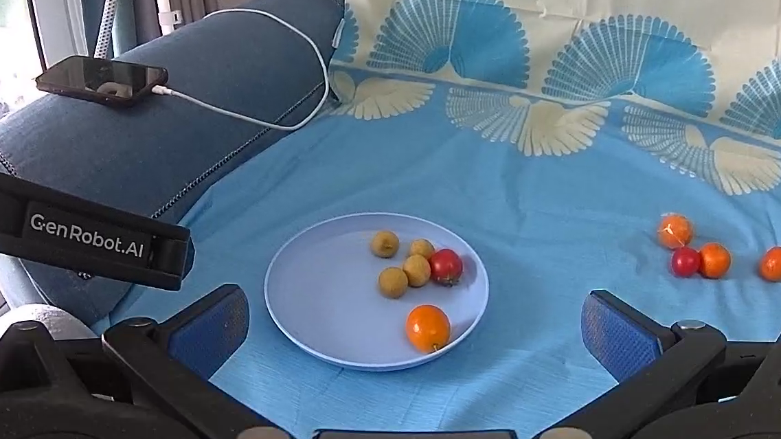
If you sort the phone and the red tomato at (446, 265) by x ascending, which is at index 0, the red tomato at (446, 265) or the phone?
The phone.
Centered and lined up on top of the orange at (428, 325), would the pale blue plate at (319, 301) extend past both ends of it?
Yes.
If the image were rotated by two quarter turns, would the phone sit on the left or right?
Right.
